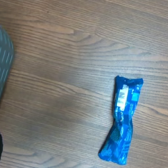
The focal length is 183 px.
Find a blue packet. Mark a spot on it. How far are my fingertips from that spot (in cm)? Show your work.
Where the fingertips would meet: at (93, 139), depth ≈ 9.5 cm
Blue packet: at (123, 119), depth ≈ 38.1 cm
Ahead = object depth - fingertip depth = 38.1 - 9.5 = 28.6 cm
Right of the fingertips ≈ 5.8 cm
Down from the fingertips ≈ 5.8 cm
Distance = √(ahead² + right² + down²) = √(28.6² + 5.8² + 5.8²) = 29.8 cm
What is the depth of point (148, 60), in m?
0.427
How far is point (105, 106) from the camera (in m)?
0.414
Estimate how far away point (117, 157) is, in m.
0.385
